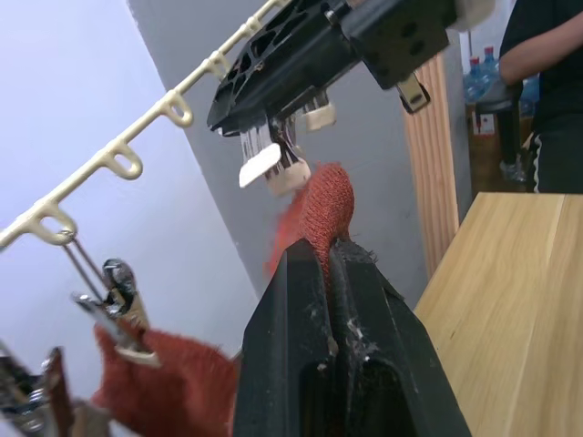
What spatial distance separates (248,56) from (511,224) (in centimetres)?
39.5

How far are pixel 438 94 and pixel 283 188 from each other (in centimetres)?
29.7

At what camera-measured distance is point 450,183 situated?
1.358ft

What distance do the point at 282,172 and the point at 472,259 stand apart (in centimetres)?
31.8

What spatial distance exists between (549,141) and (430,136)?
0.76 m

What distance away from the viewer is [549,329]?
0.28 metres

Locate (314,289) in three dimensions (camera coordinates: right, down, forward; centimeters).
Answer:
(0.5, 1.4, 7.0)

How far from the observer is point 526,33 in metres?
0.86

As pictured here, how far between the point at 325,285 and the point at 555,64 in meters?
1.08

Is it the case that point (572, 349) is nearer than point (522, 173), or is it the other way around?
point (572, 349)

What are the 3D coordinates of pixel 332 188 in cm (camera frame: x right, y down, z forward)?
(1.2, -0.8, 9.7)

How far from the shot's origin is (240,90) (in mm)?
141

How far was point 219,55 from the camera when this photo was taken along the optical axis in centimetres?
17.9

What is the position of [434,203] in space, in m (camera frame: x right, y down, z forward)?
(0.179, -0.020, 0.430)

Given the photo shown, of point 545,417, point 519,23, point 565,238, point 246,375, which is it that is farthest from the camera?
point 519,23

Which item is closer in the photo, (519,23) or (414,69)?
(414,69)

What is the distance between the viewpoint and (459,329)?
308 millimetres

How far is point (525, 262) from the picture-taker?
0.35m

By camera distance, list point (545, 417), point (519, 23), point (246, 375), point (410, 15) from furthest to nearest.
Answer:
point (519, 23) > point (545, 417) > point (410, 15) > point (246, 375)

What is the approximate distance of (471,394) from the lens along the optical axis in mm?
256

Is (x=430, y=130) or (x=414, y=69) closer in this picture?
(x=414, y=69)

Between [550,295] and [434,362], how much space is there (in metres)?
0.33

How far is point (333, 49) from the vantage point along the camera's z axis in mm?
124
